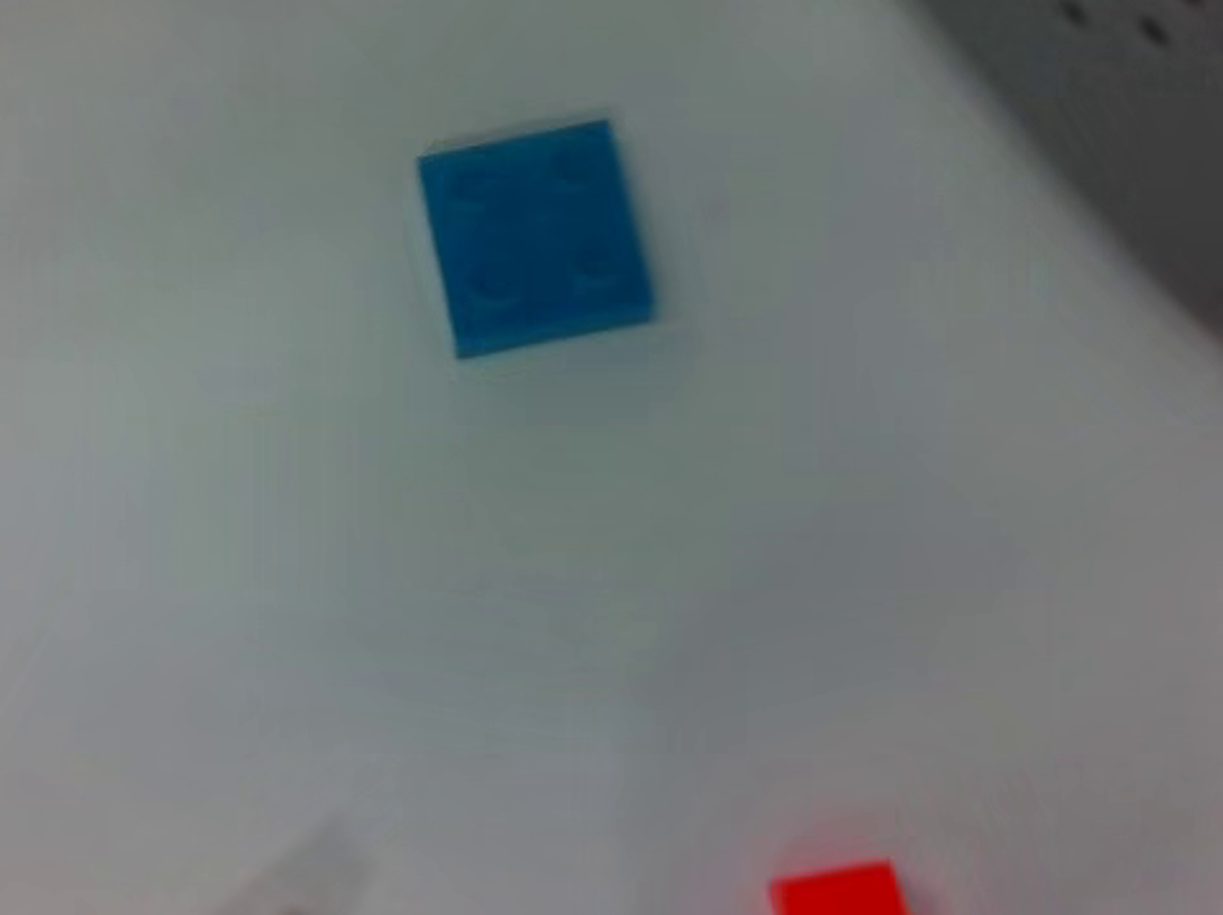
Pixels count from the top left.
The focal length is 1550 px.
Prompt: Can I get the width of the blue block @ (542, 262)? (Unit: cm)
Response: I'd say 3.0 centimetres.

